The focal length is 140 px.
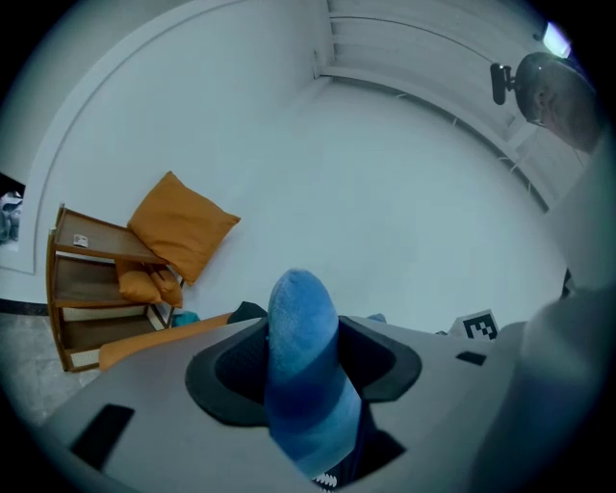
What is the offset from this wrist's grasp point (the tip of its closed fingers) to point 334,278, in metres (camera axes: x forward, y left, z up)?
(0.585, -0.142, -0.099)

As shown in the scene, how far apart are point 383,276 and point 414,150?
0.90 m

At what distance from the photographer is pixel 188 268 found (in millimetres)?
539

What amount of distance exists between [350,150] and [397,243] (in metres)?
0.66

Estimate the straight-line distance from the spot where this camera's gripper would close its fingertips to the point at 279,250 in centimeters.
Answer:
67.9

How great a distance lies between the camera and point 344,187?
2.560 feet

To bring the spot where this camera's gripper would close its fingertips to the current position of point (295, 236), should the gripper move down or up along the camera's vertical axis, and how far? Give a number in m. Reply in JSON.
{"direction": "up", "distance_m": 0.114}

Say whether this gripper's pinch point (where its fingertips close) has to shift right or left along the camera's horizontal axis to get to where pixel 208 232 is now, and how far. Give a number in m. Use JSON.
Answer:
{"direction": "left", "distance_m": 0.437}

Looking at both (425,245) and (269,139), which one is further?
(269,139)

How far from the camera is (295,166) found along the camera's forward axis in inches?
34.23

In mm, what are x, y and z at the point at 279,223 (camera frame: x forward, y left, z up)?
(806, 136, 135)

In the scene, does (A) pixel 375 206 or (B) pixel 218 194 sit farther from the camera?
(B) pixel 218 194

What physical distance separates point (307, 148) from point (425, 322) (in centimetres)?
125.4

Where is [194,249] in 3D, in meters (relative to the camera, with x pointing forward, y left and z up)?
(0.556, 0.480, -0.009)

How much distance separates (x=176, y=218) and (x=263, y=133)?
947 mm

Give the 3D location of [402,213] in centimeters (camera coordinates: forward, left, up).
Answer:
(69.2, -53.8, 18.8)

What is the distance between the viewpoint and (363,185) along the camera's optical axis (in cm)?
76.2

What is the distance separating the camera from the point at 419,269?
623 millimetres

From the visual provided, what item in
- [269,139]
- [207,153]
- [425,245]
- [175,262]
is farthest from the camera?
[269,139]

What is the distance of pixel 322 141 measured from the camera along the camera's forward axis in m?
0.88

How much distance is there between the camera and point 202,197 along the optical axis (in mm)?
616

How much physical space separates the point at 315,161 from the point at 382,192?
457mm

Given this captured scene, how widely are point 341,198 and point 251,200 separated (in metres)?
0.55

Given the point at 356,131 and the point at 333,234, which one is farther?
the point at 356,131

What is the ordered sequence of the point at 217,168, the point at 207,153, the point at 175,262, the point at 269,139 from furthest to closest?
the point at 269,139 → the point at 217,168 → the point at 207,153 → the point at 175,262

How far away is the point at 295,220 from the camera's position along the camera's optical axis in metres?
0.79

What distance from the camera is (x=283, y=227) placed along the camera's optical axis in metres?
0.80
